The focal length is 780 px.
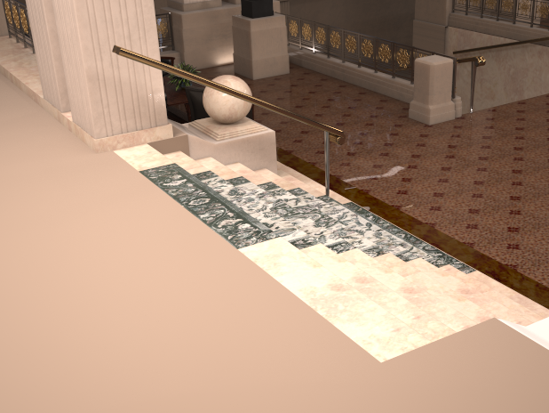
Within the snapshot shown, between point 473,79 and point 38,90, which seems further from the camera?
point 473,79

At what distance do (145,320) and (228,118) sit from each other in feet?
12.6

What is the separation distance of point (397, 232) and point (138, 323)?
3402mm

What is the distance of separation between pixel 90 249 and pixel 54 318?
0.88 metres

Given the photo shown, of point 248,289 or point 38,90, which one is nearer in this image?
point 248,289

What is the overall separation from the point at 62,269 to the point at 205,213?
1161 mm

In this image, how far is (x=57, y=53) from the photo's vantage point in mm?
7688

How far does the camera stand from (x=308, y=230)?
5980 millimetres

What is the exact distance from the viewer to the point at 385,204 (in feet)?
26.7

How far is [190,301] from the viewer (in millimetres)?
4535

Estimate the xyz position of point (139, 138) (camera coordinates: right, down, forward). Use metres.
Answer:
(-1.23, -0.62, 7.23)

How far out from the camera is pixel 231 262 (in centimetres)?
497

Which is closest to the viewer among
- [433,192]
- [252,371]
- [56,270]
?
[252,371]

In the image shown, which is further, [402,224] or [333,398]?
[402,224]

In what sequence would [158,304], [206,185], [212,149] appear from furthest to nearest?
[212,149], [206,185], [158,304]

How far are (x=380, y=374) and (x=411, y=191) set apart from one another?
4828 millimetres

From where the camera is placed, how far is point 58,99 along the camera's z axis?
25.9ft

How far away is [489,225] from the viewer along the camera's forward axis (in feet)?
24.7

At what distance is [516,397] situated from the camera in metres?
3.56

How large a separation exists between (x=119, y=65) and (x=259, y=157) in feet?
5.68

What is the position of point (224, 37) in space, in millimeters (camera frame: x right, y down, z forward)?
(-891, -2985, 14153)

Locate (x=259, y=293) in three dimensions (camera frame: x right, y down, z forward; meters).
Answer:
(-0.09, 0.51, 4.58)

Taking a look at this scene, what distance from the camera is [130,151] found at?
23.2 ft
